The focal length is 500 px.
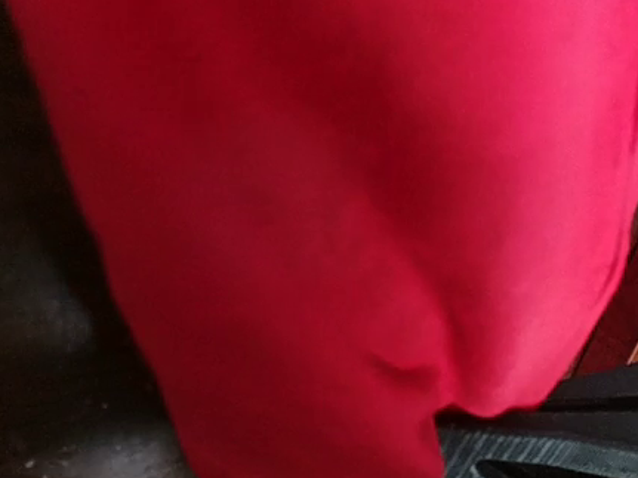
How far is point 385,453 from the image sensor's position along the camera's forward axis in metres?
0.075

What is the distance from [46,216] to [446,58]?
47 mm

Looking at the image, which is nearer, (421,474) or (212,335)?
(212,335)

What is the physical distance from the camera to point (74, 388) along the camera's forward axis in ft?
0.200

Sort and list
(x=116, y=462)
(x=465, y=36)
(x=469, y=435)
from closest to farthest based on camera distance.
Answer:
(x=465, y=36), (x=116, y=462), (x=469, y=435)

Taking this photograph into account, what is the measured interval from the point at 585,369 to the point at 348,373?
0.761 ft

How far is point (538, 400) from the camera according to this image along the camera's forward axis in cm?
9.6

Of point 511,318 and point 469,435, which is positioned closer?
point 511,318

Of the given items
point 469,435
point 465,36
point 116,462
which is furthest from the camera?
point 469,435

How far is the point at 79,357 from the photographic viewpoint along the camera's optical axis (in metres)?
0.060

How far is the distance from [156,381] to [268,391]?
18mm

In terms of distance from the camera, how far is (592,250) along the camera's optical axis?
64 mm

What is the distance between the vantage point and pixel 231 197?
4.9 cm

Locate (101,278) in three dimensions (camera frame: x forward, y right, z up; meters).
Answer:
(0.059, -0.027, -0.005)

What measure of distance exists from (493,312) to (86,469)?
0.215 ft

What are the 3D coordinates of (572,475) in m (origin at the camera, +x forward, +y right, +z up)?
(0.118, 0.072, -0.066)

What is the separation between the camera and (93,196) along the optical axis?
5.1 centimetres

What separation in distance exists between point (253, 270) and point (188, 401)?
2.6 cm

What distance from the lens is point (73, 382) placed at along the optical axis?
0.060 m

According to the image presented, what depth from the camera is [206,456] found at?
72 millimetres

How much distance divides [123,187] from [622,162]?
6.5 cm

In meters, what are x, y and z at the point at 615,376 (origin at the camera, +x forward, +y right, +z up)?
(0.106, 0.075, -0.033)
